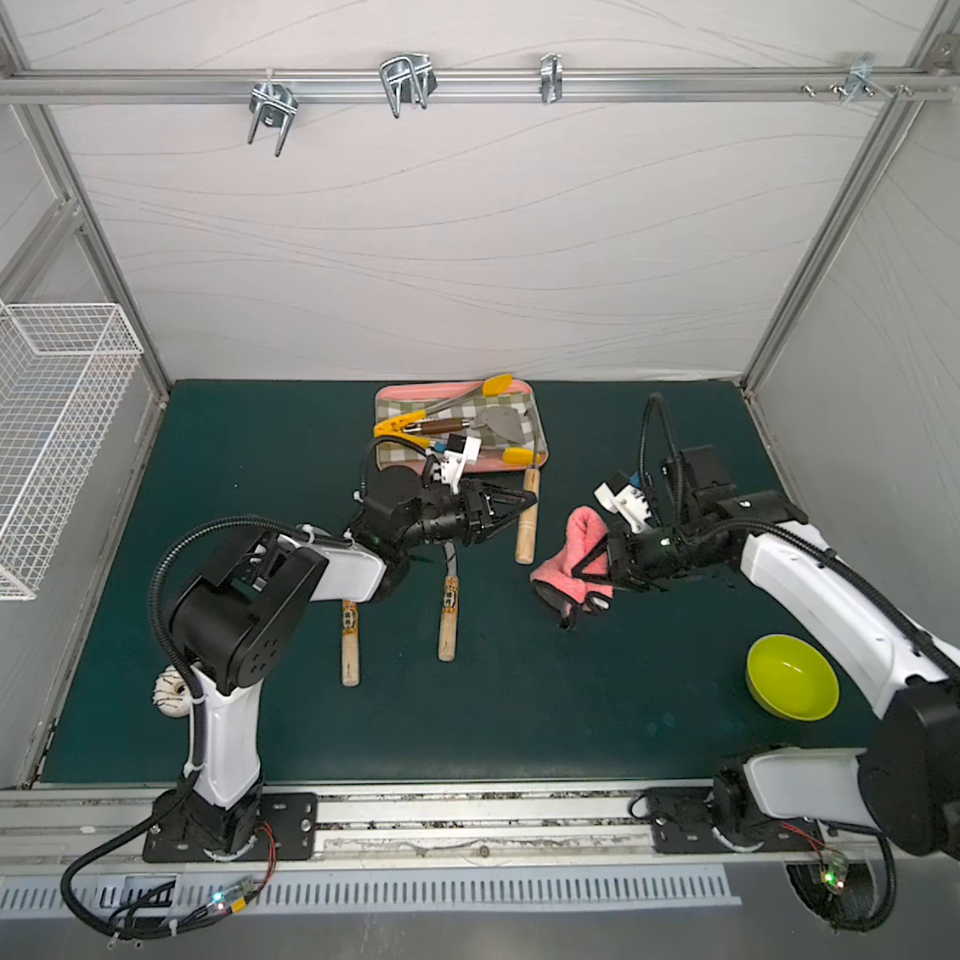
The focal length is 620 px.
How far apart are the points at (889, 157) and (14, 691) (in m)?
1.430
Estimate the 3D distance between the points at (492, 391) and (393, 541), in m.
0.535
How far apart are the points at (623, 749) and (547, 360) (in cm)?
70.6
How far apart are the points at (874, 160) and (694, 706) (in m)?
0.830
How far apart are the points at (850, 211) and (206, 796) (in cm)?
118.8
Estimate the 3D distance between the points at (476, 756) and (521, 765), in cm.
5.8
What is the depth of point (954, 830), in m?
0.422
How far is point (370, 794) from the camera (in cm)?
77.9
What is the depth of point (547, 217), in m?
1.006
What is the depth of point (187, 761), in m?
0.593
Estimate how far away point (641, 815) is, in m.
0.768
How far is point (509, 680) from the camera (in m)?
0.873
